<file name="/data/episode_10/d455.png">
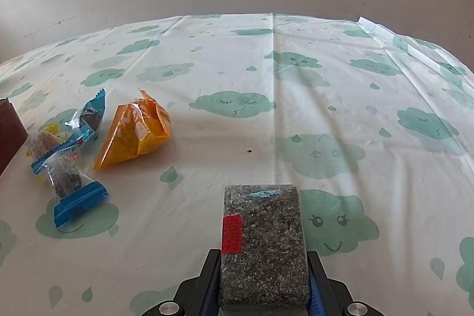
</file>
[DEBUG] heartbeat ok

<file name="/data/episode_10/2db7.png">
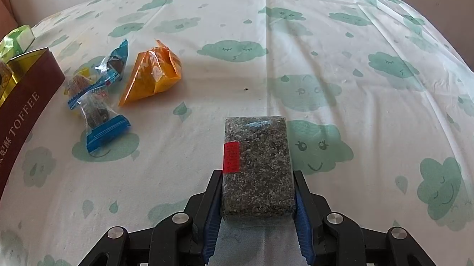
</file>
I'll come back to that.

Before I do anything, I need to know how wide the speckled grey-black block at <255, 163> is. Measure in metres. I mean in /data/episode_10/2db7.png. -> ~0.034 meters
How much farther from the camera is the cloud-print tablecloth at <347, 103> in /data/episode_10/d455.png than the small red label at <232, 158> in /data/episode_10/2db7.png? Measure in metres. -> 0.116 meters
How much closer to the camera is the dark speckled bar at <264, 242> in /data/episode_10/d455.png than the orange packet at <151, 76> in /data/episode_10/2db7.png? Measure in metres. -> 0.056 meters
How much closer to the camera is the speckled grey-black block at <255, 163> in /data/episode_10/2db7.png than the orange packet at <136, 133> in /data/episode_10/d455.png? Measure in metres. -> 0.054 meters
